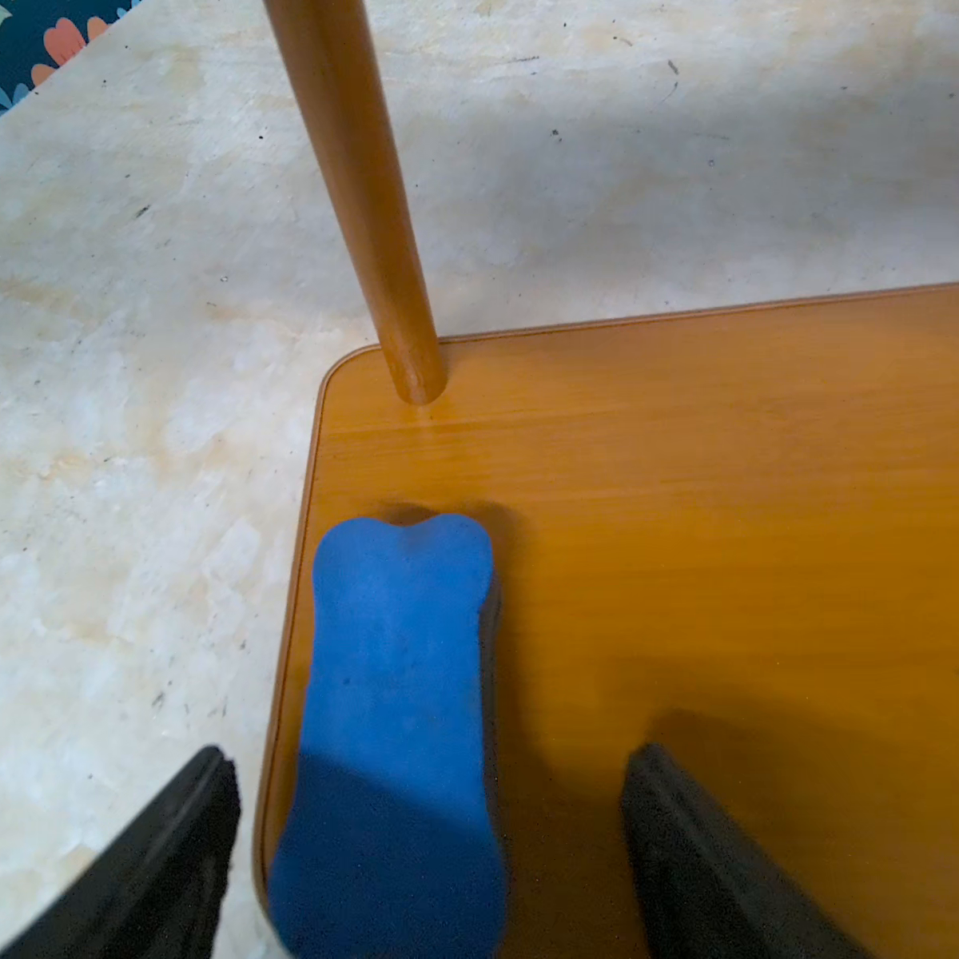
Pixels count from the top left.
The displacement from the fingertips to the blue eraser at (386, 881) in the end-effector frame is 4 mm to the left, 2 mm down and 15 mm back.
